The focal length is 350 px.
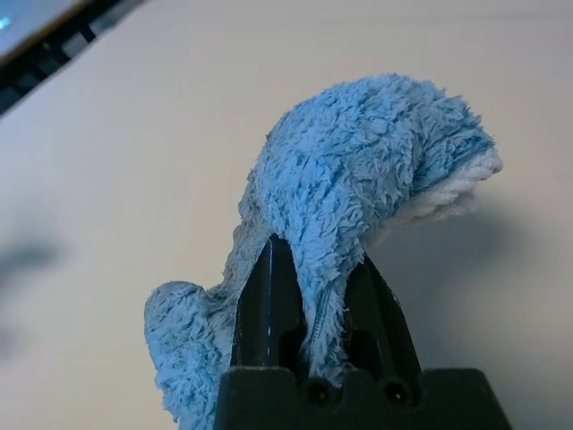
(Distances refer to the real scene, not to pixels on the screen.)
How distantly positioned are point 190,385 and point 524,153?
0.231 meters

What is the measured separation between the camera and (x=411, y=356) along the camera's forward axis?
73 mm

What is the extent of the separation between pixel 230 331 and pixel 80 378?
20.5 cm

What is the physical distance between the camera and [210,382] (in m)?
0.097

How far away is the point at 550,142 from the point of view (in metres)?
0.215

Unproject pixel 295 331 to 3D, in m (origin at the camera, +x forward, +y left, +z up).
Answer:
(0.079, -0.003, -0.026)

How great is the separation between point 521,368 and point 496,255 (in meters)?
0.058

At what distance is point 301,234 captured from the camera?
3.62 inches

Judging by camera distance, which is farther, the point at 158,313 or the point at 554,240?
the point at 554,240

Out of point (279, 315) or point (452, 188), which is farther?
point (452, 188)

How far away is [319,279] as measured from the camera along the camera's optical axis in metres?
0.085

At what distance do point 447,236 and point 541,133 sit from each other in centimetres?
9.3

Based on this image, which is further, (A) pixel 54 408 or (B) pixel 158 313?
(A) pixel 54 408

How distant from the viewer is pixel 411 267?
0.205m

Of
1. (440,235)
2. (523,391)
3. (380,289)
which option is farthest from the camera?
(440,235)

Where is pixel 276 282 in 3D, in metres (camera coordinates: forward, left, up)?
(0.088, 0.001, -0.017)

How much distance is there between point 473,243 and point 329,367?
0.508 ft

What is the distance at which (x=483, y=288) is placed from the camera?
0.181 meters

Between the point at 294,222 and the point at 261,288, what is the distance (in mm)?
19

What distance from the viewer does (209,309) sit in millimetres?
112

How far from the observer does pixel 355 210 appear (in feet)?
0.294

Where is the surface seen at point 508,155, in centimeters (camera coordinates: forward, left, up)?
(22.2, -14.5, 3.8)

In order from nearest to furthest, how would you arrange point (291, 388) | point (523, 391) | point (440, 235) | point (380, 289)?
1. point (291, 388)
2. point (380, 289)
3. point (523, 391)
4. point (440, 235)
